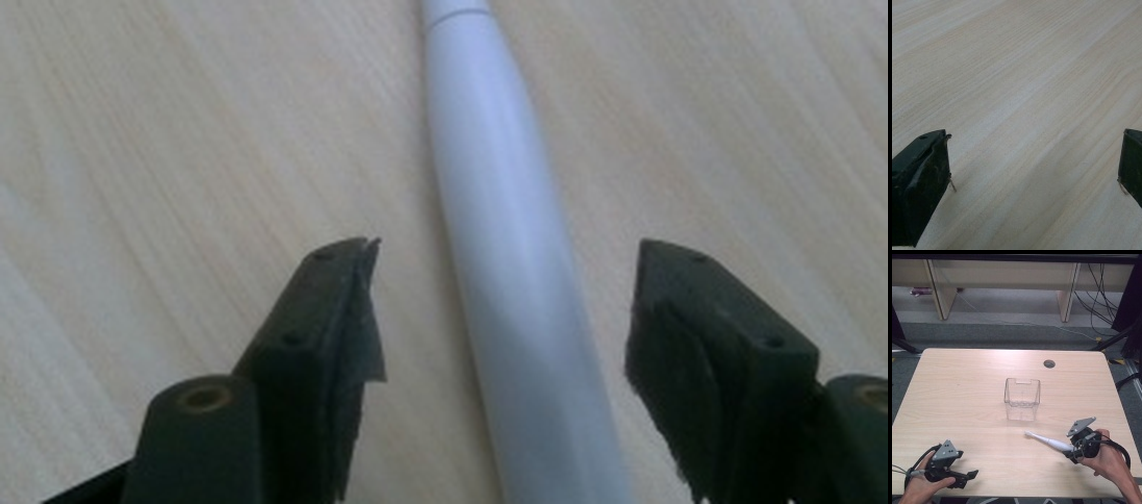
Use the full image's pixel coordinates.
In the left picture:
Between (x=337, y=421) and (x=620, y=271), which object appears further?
(x=620, y=271)

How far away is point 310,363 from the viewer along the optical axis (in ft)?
0.223

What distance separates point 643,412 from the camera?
0.478 feet

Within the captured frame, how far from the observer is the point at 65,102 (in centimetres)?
14.8

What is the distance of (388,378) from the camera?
14.3 centimetres

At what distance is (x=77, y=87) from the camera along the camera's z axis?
0.148 metres

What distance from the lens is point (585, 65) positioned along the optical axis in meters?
0.157

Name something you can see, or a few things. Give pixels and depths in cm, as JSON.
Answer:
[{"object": "handle", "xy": [524, 317], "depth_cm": 10.9}]

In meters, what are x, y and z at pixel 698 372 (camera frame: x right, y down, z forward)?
(0.032, 0.015, 0.078)

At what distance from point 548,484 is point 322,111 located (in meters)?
0.098

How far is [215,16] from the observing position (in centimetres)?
15.3

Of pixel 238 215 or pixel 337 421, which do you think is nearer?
pixel 337 421

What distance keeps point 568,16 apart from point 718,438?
118 mm

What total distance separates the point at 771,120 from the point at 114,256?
0.163 meters

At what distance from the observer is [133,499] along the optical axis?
53 mm

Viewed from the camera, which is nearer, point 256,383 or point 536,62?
point 256,383

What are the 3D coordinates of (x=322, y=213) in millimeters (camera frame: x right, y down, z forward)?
(-28, -9, 147)

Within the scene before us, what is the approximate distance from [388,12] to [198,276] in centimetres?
7.9
